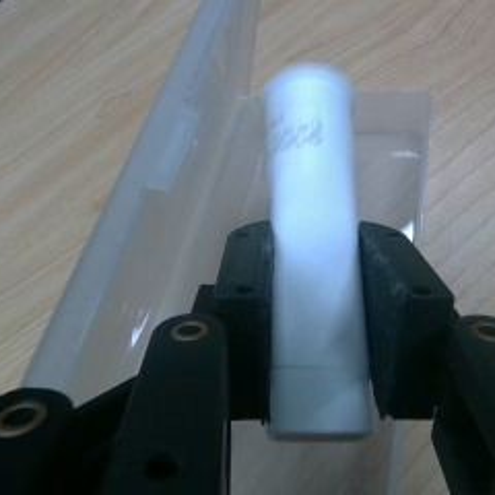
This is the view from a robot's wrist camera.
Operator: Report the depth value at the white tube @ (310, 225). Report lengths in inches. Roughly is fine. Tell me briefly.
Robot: The white tube @ (310, 225) sits 4 in from the camera.
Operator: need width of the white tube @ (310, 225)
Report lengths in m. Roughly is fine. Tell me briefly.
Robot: A grasp on the white tube @ (310, 225) requires a jaw opening of about 0.02 m.
